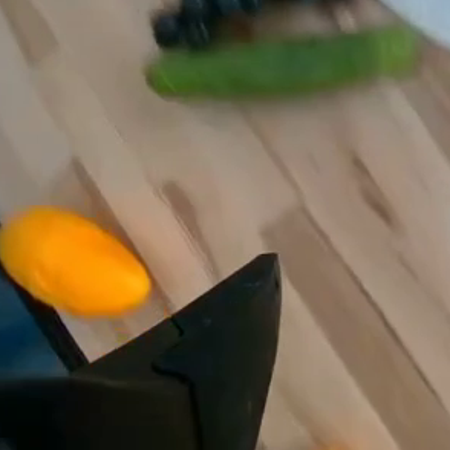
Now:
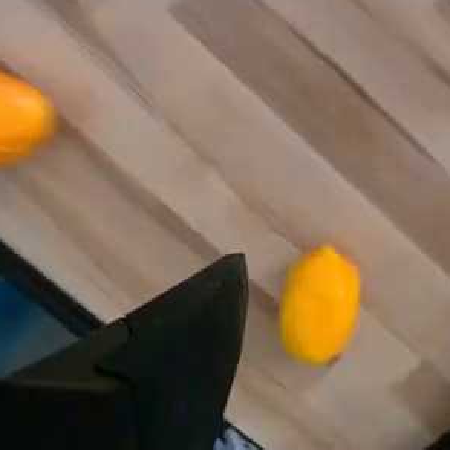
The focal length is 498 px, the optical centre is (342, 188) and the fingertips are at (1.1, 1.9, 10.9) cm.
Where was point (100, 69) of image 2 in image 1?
[196, 260]
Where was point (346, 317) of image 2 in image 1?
out of view
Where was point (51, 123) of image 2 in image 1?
[149, 300]
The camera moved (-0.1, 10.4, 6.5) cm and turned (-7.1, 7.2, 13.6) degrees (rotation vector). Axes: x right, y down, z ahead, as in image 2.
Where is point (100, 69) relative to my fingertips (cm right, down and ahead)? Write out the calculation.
Match in image 1: (196, 260)
Lens distortion: small
Without the rotation = (196, 260) rotated by (7.1, -7.2, -13.6) degrees = (143, 241)
Disparity in y = 241 − 69 = 172 px
Pixels from centre = 241 − 188 = 53 px
Depth = (focal length × move down − pixels from centre × move ahead) ÷ disparity = (498 × 10.4 − 53 × 6.5) ÷ 172 = (5179.2 − 344.5) ÷ 172 = 4834.7 ÷ 172 = 28.1 cm
Right of the camera ≈ -13.8 cm
Down from the camera ≈ -6.8 cm
From the fingertips = (right, down, depth) − fingertips = (-13.8, -6.8, 28.1) − (1.1, 1.9, 10.9) = (-14.9, -8.7, 17.2) cm
Between the fingers? no
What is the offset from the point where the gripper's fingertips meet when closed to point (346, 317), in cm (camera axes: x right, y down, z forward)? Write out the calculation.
Match in image 1: out of view, so can't triangulate
Depth by eye ≈ 27.5 cm
Right of the camera = (x − centre x) × depth ÷ focal length = (346 − 342) × 27.5 ÷ 498 = 0.2 cm
Down from the camera = (y − centre y) × depth ÷ focal length = (317 − 188) × 27.5 ÷ 498 = 7.1 cm
From the fingertips = (right, down, depth) − fingertips = (0.2, 7.1, 27.5) − (1.1, 1.9, 10.9) = (-0.9, 5.2, 16.6) cm
Between the fingers? no
